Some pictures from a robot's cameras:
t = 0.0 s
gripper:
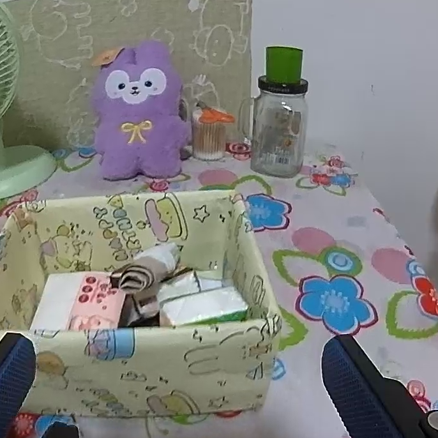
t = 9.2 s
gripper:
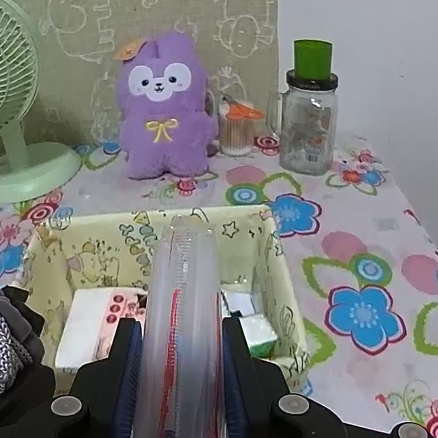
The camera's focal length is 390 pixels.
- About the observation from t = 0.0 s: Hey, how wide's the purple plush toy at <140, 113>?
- Probably around 0.121 meters.
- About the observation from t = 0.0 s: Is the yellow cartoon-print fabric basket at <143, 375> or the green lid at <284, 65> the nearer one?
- The yellow cartoon-print fabric basket is closest.
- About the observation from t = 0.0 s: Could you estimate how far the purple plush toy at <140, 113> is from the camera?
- About 0.537 meters from the camera.
